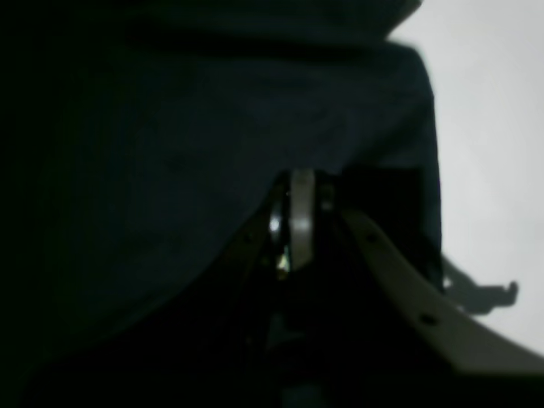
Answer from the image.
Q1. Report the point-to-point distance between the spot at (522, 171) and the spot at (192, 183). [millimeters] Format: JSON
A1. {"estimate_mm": 161}

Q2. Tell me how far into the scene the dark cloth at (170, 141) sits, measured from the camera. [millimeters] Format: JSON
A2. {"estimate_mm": 155}

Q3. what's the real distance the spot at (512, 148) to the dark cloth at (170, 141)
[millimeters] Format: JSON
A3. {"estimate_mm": 166}

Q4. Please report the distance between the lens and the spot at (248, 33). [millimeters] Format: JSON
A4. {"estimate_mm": 135}

